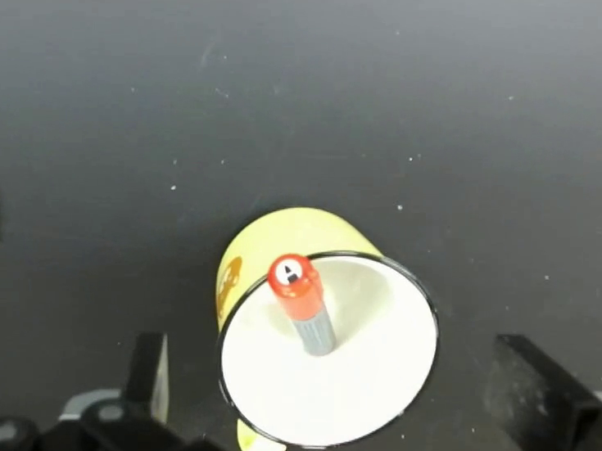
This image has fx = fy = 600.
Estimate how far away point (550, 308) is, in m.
0.362
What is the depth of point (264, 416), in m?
0.266
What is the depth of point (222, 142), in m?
0.307
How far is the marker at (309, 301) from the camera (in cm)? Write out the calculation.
True span ~ 1.7 cm
Edge pixels: (286, 315), (323, 294)
Span in the image = sqrt((323 - 286)**2 + (315 - 294)**2) = 43 px
Depth = focal length * true span / span in the image = 600 * 1.7 / 43 = 23.7 cm
